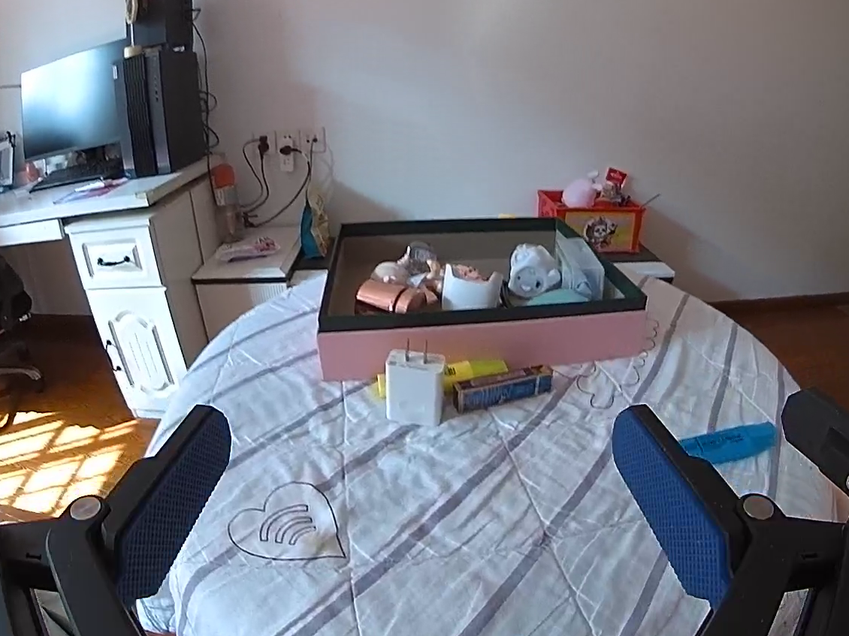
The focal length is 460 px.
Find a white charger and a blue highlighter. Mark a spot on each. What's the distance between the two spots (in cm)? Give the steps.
White charger: pixel (415, 387), depth ≈ 31.3 cm
Blue highlighter: pixel (729, 444), depth ≈ 25.3 cm
Gap across the image ≈ 22.2 cm
Depth gap = 31.3 − 25.3 = 6.0 cm
Straight-line distance = √(gap across the image² + depth gap²) = √(22.2² + 6.0²) = 23.0 cm
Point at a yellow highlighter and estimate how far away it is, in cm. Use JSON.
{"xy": [478, 369], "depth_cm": 36.0}
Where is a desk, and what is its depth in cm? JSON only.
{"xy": [75, 209], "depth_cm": 98.4}
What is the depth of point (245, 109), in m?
1.43
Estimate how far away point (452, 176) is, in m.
1.56
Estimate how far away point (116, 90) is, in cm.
105.3
